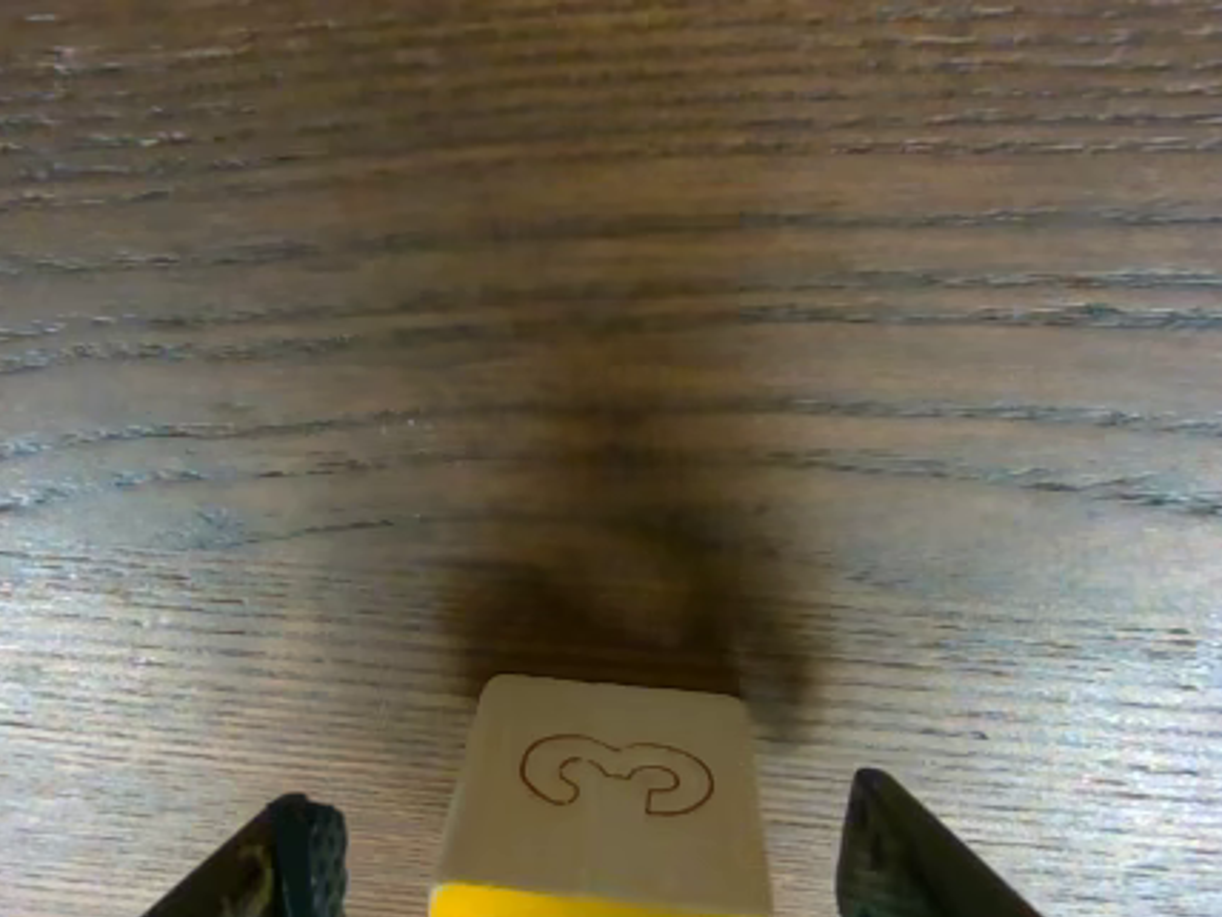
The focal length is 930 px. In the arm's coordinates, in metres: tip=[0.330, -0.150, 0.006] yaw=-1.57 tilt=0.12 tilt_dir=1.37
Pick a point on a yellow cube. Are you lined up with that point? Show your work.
Yellow cube: at (603, 889)
Spot straight below the gripper: (549, 844)
Gap right in the picture ≈ 0.007 m
Gap up in the picture ≈ 0.009 m, ignoring height (the point only appears below the landing spot because of the viewpoint)
Picture right, in the arm's axes = (cos(yaw), sin(yaw)) = (cos(-1.57), sin(-1.57)) = (0.001, -1.000)
Picture up, in the arm's axes = (-sin(yaw), cos(yaw)) = (1.000, 0.001)
Move = gap right · picture right + gap up · picture up = 0.007 · (0.001, -1.000) + 0.009 · (1.000, 0.001) = (0.009, -0.007) m
New position = tip + move = (0.330, -0.150) + (0.009, -0.007) = (0.339, -0.157) m
Length of the move = √(0.009² + (-0.007)²) = 0.011 m
Lined up (within 0.02 m)? 0.011 < 0.02, so yes
